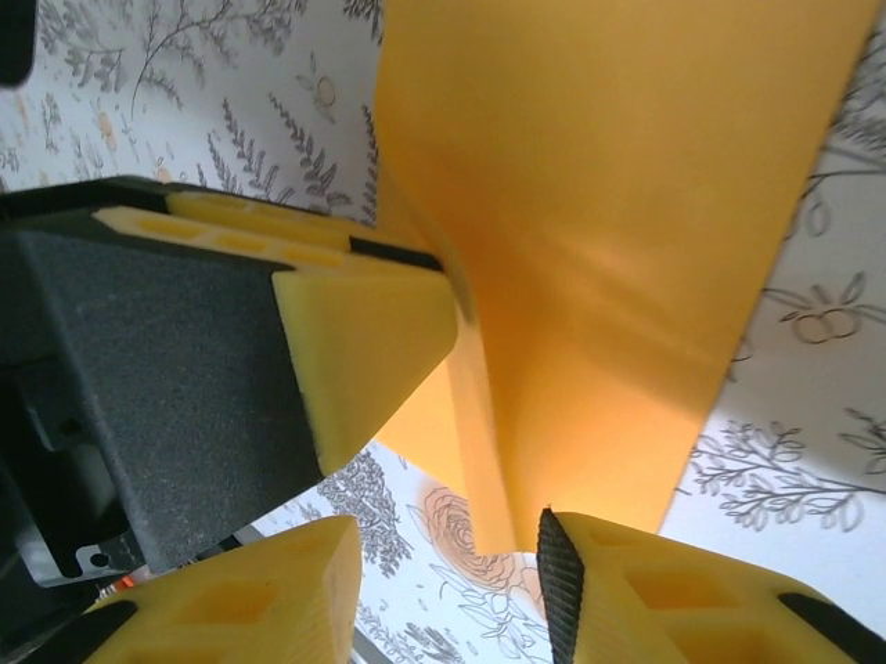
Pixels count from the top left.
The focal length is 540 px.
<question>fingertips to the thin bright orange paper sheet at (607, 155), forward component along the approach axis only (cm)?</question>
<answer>3.7 cm.</answer>
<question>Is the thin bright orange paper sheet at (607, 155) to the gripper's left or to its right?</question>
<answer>Right.</answer>
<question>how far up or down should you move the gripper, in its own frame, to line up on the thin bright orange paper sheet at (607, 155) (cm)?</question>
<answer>5.9 cm up.</answer>
